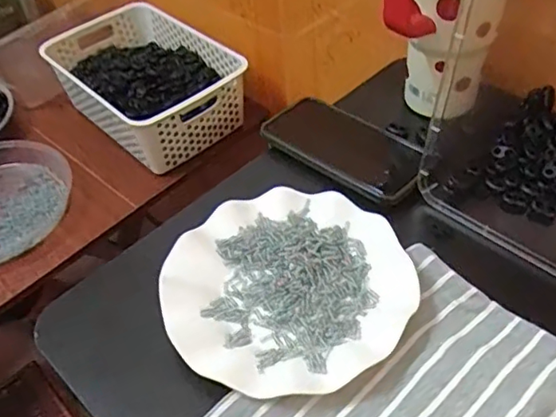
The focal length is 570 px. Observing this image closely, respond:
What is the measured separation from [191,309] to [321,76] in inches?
18.59

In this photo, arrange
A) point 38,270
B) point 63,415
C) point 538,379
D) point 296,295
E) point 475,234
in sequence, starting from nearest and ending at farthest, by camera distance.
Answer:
point 538,379 → point 296,295 → point 475,234 → point 38,270 → point 63,415

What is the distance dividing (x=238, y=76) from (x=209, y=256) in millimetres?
466

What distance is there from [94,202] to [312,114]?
15.34 inches

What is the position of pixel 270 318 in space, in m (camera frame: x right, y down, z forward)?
(-0.005, 0.082, 0.422)

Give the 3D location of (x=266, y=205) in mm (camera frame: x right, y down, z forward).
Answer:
(-10, -3, 486)

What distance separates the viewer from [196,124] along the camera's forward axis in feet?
2.777

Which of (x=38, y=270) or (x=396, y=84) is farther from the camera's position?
(x=38, y=270)

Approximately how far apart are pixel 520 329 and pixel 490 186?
0.461 feet

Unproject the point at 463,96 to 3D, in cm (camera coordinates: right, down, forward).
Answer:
(18.0, -10.8, 55.2)

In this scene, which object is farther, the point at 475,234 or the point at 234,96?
the point at 234,96

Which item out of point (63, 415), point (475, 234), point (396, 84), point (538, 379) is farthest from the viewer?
point (63, 415)

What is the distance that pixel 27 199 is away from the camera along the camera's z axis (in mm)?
844

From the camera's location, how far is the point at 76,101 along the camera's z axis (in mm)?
957

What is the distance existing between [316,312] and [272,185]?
0.447ft

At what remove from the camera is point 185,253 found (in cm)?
45.4

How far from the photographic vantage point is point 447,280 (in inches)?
17.04

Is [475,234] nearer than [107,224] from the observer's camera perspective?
Yes

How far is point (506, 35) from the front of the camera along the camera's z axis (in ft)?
1.710

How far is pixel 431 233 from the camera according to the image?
1.575ft

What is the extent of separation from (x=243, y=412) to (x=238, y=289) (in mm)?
100

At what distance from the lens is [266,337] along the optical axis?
41.3 cm

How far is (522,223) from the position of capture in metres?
0.485
